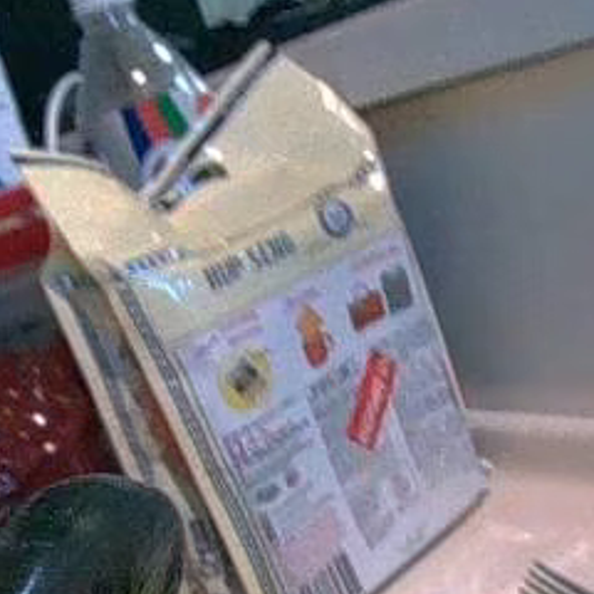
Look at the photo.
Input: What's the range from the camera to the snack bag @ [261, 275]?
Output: It's roughly 0.402 m from the lens.
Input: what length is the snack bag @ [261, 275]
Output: I'd put the snack bag @ [261, 275] at 0.215 m.
